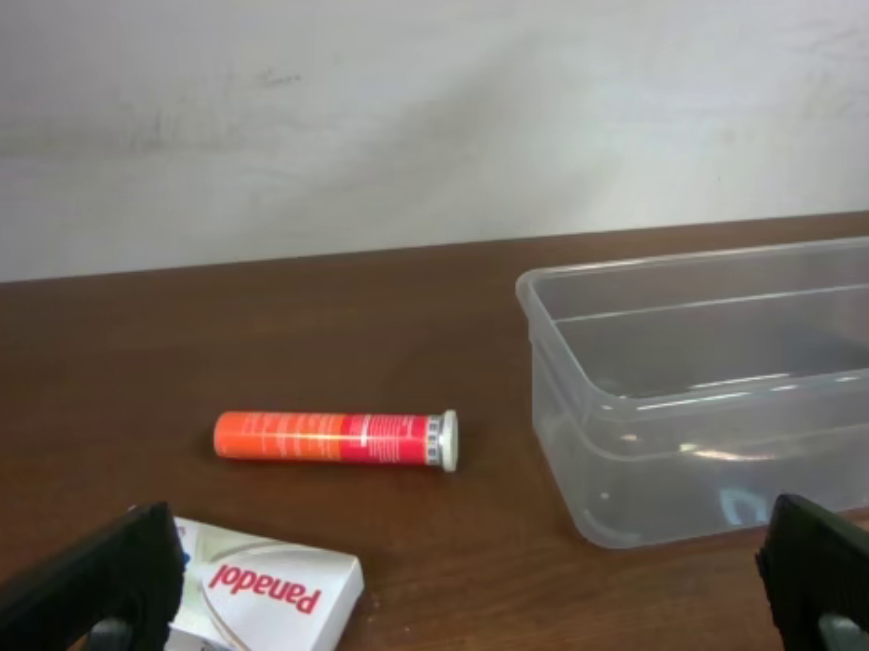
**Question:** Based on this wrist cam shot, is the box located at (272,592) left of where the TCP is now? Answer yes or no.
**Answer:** yes

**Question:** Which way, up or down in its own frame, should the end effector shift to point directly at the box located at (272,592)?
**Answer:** down

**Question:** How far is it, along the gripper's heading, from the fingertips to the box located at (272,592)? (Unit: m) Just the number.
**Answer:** 0.10

